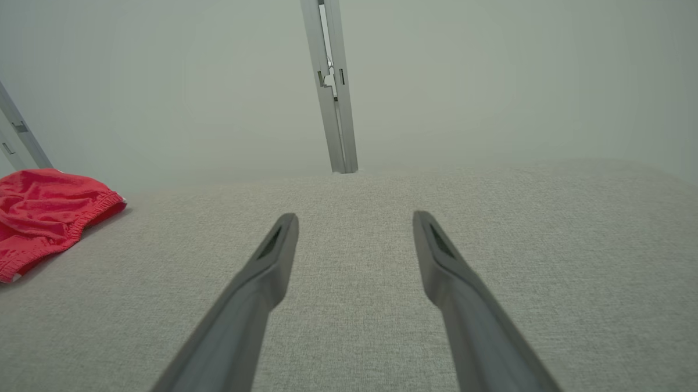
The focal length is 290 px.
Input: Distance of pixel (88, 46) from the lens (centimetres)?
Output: 71.0 centimetres
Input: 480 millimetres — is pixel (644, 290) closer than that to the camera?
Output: yes
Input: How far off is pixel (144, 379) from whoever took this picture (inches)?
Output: 8.2 inches
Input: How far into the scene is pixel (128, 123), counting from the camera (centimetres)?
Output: 80.8 centimetres
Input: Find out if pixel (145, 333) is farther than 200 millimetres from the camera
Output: yes
